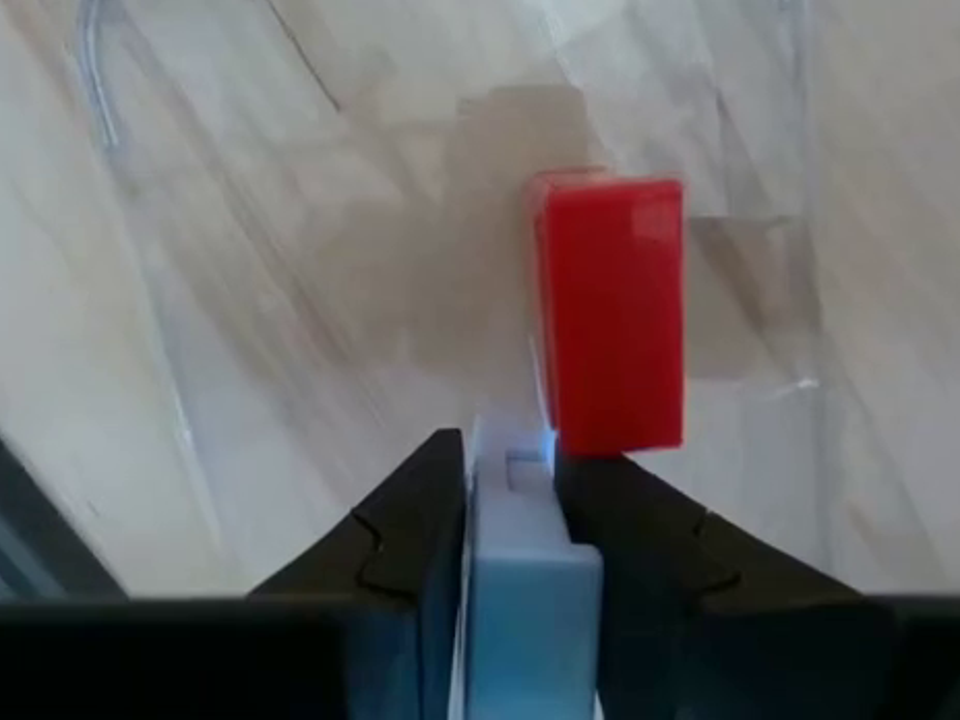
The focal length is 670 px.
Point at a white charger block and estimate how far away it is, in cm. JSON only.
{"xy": [534, 574], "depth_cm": 7.6}
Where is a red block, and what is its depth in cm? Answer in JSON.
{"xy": [605, 216], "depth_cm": 8.1}
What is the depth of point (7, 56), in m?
0.144
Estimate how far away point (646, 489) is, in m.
0.081
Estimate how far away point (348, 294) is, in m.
0.153
